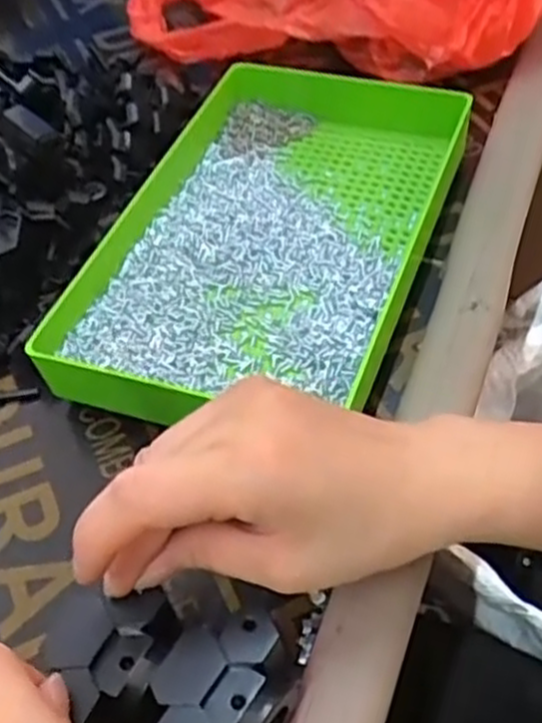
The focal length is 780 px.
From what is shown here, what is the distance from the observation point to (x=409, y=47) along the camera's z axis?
1.671ft

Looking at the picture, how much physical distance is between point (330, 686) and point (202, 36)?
44.2 cm

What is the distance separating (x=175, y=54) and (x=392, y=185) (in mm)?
211

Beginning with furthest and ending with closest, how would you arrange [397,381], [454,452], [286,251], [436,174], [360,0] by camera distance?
[360,0], [436,174], [286,251], [397,381], [454,452]

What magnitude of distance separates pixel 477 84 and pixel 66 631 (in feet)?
1.357

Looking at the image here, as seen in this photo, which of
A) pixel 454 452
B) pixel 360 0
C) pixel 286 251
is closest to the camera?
pixel 454 452

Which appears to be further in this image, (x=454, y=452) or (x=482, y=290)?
(x=482, y=290)

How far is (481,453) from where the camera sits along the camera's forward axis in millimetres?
274

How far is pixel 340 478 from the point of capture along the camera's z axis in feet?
0.783

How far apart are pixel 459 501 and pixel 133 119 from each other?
1.064 ft

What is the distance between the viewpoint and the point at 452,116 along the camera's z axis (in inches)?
17.92

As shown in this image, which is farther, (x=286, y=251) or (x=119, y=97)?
(x=119, y=97)

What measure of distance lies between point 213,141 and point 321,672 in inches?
12.71

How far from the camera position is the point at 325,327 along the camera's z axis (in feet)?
1.219

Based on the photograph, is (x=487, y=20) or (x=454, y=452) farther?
(x=487, y=20)

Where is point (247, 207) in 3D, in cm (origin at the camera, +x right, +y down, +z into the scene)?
(-1.1, -8.1, 43.3)

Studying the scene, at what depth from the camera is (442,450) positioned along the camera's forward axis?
0.270 metres

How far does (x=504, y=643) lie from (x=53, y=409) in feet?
1.068

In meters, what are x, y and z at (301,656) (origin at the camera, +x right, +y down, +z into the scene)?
(0.012, 0.113, 0.289)

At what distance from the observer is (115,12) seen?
0.653m

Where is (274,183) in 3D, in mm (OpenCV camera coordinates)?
(4, -97, 451)

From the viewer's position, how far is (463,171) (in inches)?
18.38

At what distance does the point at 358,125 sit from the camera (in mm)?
482
